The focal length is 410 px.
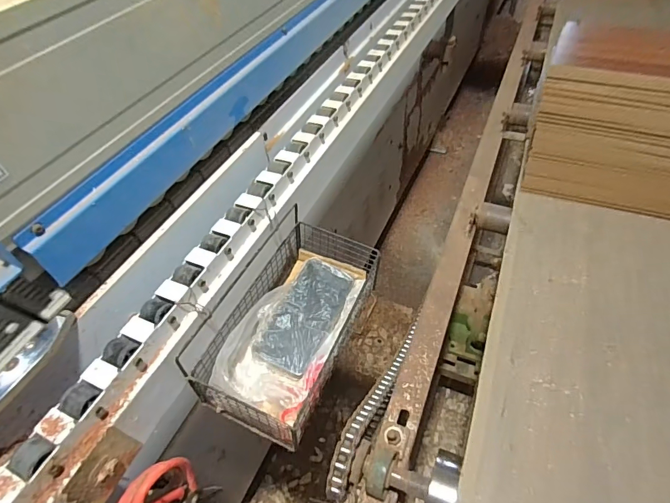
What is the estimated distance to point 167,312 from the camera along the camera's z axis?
0.412m

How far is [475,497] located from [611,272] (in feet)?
1.420

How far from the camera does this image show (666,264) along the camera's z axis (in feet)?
2.189

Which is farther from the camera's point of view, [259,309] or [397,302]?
[397,302]

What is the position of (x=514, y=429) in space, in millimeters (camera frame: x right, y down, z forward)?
(226, 224, 512)

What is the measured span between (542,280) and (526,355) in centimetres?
14.9

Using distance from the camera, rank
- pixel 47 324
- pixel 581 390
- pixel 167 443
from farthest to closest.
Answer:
pixel 167 443 > pixel 581 390 > pixel 47 324

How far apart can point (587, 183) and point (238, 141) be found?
0.629 metres

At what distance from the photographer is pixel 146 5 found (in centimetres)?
41.4

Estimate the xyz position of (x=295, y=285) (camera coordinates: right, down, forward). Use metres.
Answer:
(-0.057, 0.048, 0.581)

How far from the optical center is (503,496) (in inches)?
18.24

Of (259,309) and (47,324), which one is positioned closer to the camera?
(47,324)

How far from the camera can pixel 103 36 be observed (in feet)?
1.259

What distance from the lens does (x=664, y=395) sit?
1.732ft

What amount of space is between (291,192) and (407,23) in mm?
540

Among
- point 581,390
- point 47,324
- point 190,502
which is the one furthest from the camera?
point 581,390

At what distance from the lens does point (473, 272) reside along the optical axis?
1.462 metres

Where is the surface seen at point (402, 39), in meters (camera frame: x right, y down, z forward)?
(0.140, -0.442, 0.849)

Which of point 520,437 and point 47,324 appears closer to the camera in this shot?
point 47,324

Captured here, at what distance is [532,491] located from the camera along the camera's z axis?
0.465m

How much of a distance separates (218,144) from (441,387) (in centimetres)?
102.4

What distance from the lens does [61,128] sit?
1.223 ft

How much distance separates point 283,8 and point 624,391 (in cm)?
72.6
